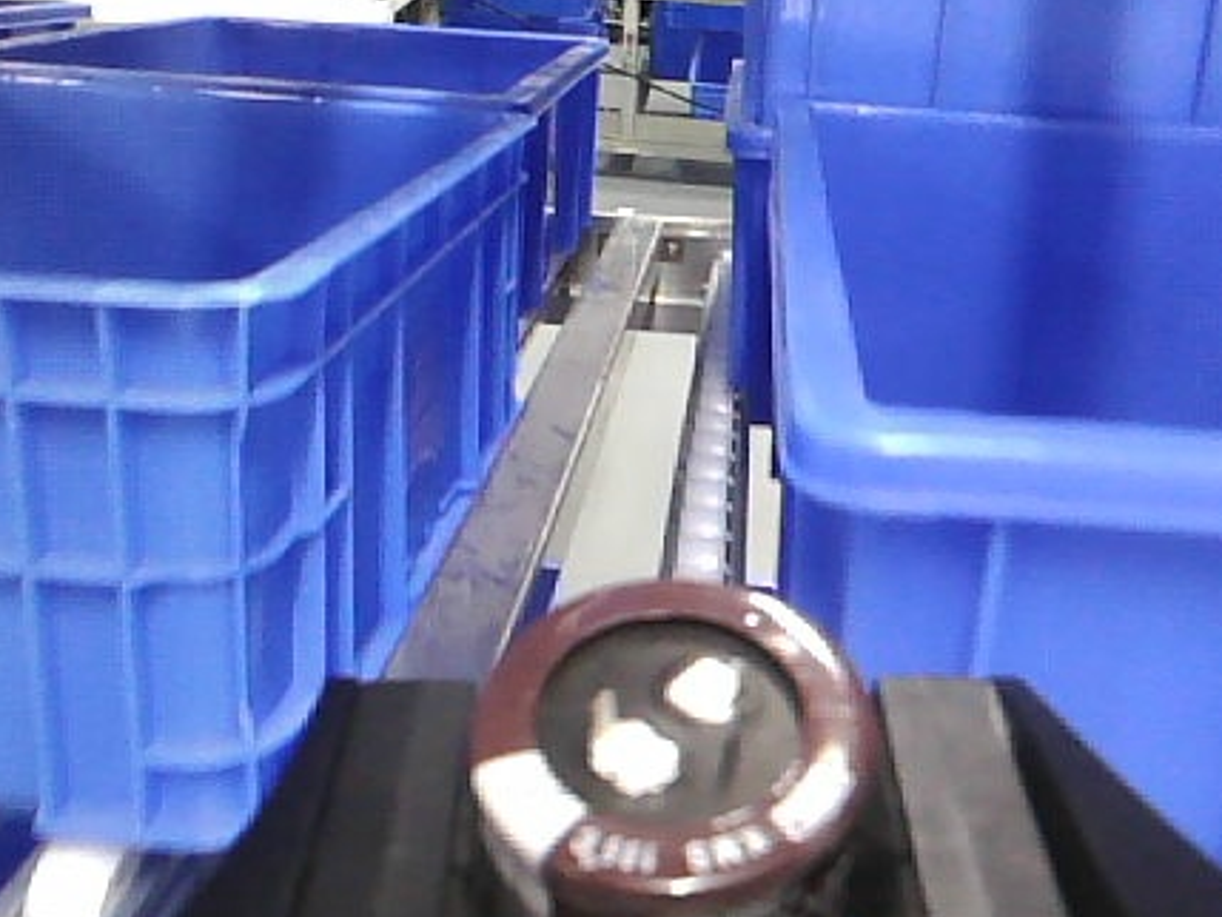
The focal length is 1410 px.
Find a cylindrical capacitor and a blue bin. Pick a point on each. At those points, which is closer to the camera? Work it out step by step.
Cylindrical capacitor: at (676, 736), depth ~ 9.8 cm
Blue bin: at (138, 408), depth ~ 34.2 cm
Comparison: 9.8 < 34.2
Closer: cylindrical capacitor
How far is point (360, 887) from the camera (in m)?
0.086
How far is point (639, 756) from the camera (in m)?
0.096
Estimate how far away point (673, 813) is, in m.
0.092
